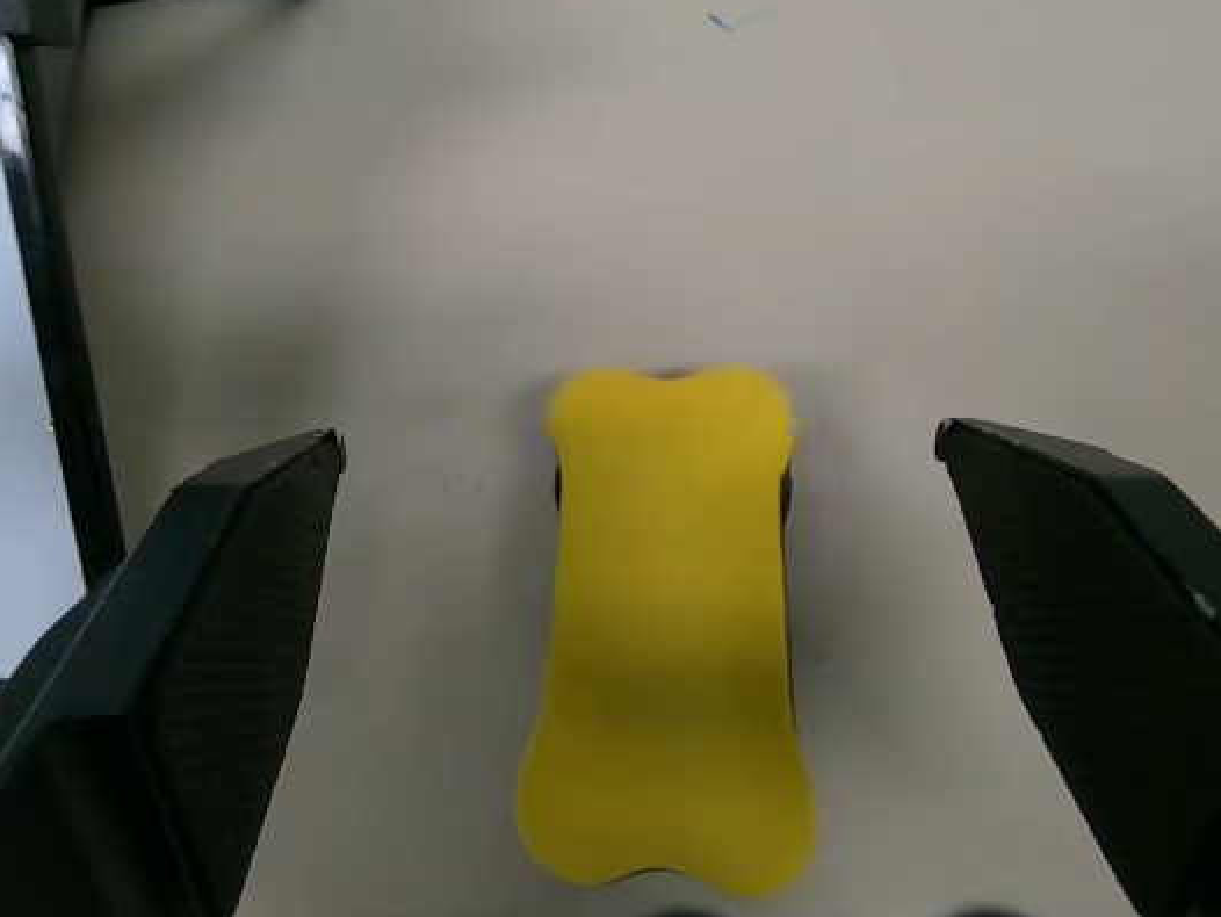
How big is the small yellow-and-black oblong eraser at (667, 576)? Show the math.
True size ≈ 6.3 cm
Opposite edges: (667, 377), (667, 869)
Size in pixels = 869 − 377 = 492 px
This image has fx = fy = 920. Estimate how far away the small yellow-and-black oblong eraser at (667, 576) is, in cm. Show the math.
Distance = focal length × true size ÷ size in pixels = 920 × 6.3 ÷ 492 = 11.8 cm
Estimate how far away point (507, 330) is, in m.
0.149
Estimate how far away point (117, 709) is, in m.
0.058
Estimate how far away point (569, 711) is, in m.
0.118
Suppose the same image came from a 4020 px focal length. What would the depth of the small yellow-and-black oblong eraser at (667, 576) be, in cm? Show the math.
Distance = focal length × true size ÷ size in pixels = 4020 × 6.3 ÷ 492 = 51.5 cm
